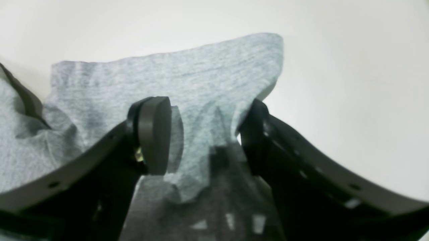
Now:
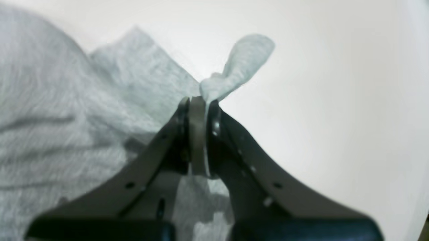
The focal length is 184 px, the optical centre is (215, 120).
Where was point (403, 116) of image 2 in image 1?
out of view
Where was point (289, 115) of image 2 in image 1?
[371, 103]
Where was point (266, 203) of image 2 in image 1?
on the gripper
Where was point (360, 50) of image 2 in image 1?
out of view
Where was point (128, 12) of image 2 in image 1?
[97, 15]
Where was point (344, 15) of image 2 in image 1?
out of view
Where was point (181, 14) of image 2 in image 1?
out of view
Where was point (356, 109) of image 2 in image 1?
out of view
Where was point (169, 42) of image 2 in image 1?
[146, 35]
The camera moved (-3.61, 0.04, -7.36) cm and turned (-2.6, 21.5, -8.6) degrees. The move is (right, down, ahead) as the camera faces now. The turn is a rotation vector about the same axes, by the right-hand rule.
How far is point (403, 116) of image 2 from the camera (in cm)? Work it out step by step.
Match in image 1: out of view, so can't triangulate
Depth ≈ 24.7 cm
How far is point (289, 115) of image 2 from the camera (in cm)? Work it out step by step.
Match in image 1: (371, 103)
Lens distortion: small
With the camera's turn undone = (371, 103) rotated by (2.6, -21.5, 8.6) degrees = (279, 113)
Disparity in x = 279 - 289 = -10 px
Pixels from centre = 279 - 215 = 64 px
Depth = (focal length * move right - pixels from centre * move ahead) / disparity = (184 * (-3.61) - 64 * (-7.36)) / (-10) = (-664.24 - (-471.04)) / (-10) = -193.2 / (-10) = 19.3 cm
